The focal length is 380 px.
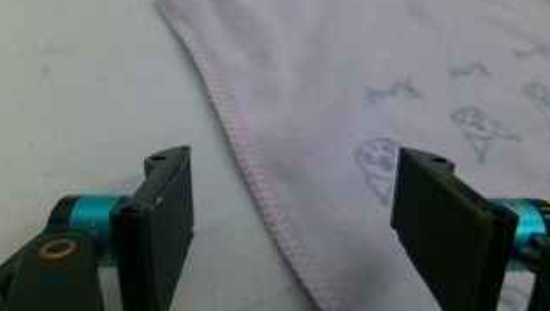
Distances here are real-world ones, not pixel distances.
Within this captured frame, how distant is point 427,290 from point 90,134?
0.113 metres

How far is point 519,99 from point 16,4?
0.725 ft

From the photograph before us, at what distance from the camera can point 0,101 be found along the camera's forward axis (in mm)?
112

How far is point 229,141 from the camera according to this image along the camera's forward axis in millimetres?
127

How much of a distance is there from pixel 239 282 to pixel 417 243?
0.047 metres

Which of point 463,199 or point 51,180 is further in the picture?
point 51,180

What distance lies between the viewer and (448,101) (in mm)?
173

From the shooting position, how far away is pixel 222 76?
143mm

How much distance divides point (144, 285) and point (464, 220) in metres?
0.059

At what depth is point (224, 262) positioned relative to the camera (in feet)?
0.343

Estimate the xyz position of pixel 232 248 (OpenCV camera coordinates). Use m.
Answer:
(-0.012, 0.026, 0.107)

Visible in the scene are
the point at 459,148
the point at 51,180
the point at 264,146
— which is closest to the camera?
the point at 51,180

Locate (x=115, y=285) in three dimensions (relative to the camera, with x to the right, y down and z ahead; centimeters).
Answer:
(-3.4, 2.8, 8.0)

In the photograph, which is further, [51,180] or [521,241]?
[51,180]

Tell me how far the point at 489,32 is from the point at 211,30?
0.159 meters

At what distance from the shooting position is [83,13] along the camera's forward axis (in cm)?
14.1

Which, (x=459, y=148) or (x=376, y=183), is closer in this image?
(x=376, y=183)

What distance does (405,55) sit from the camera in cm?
18.3

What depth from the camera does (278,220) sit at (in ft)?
0.382

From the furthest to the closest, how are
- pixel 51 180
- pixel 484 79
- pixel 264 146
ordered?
pixel 484 79 > pixel 264 146 > pixel 51 180

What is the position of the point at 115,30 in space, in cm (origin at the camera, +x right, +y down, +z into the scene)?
(-6.0, -4.7, 14.1)

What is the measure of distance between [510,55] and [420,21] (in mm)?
53

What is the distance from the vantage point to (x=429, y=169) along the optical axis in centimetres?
8.6
